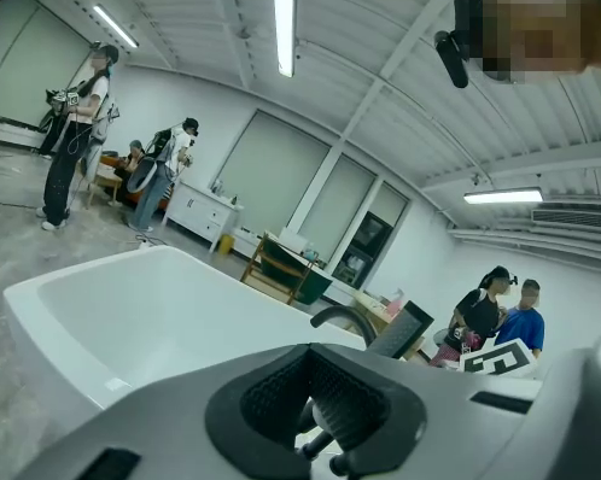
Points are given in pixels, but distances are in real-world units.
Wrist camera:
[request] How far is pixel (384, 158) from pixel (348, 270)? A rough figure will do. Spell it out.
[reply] two hundred fifteen centimetres
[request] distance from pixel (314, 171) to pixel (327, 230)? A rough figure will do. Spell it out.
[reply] one hundred eight centimetres
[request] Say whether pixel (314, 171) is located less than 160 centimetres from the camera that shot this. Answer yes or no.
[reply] no
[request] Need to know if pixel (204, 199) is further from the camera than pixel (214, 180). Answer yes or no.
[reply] no
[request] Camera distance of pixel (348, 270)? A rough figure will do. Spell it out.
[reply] three hundred thirty-eight centimetres
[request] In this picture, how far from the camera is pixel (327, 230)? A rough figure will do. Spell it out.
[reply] three hundred twenty-six centimetres
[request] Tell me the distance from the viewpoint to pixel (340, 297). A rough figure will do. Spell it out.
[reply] three hundred thirty-three centimetres
